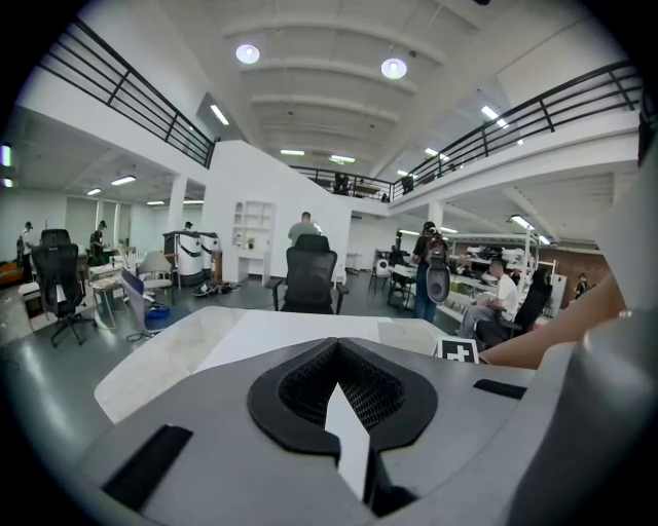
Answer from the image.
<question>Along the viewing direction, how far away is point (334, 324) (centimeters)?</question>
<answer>66.2 centimeters, roughly.</answer>
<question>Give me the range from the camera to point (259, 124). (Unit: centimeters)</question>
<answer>Point (259, 124) sits about 449.6 centimeters away.</answer>
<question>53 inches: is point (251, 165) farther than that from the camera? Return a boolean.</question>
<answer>true</answer>
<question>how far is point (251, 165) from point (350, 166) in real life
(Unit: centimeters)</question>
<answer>Somewhere around 547.8 centimeters.</answer>
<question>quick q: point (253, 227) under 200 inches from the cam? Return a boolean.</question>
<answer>true</answer>
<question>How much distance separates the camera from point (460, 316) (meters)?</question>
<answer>Depth: 2.323 meters.</answer>
